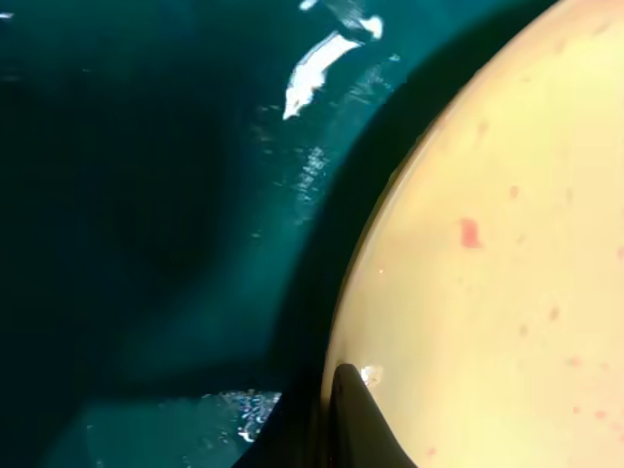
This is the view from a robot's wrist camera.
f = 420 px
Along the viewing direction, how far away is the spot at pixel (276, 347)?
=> The spot at pixel (276, 347) sits about 10cm away.
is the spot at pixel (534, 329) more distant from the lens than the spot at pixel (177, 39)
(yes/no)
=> yes
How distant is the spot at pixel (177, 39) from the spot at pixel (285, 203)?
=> approx 4cm
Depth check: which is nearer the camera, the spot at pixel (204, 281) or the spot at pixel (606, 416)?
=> The spot at pixel (204, 281) is closest.
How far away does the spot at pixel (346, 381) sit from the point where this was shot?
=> 8cm from the camera.
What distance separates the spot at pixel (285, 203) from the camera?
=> Approximately 9cm.
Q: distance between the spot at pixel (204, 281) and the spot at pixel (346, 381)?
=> About 3cm apart.
